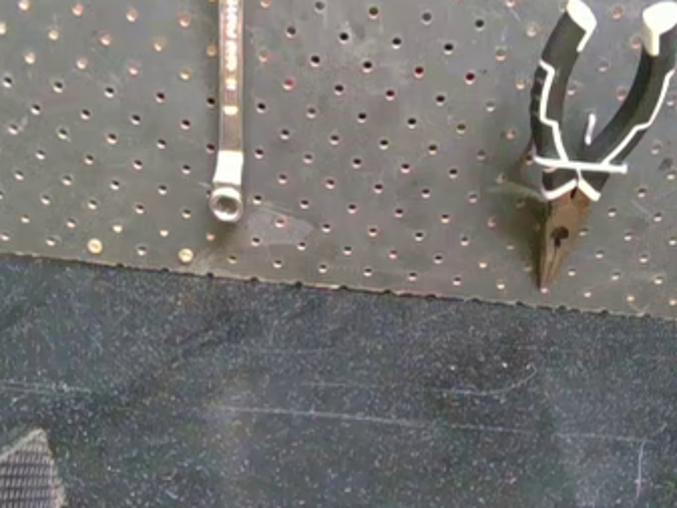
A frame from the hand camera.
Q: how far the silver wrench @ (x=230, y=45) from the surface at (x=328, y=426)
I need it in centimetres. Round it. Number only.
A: 18
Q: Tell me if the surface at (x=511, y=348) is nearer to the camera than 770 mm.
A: Yes.
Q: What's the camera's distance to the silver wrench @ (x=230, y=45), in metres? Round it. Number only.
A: 0.31
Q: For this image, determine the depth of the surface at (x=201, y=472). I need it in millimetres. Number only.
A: 271
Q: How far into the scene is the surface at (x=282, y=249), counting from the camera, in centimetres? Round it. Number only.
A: 37
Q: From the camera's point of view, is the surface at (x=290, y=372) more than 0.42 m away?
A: No.
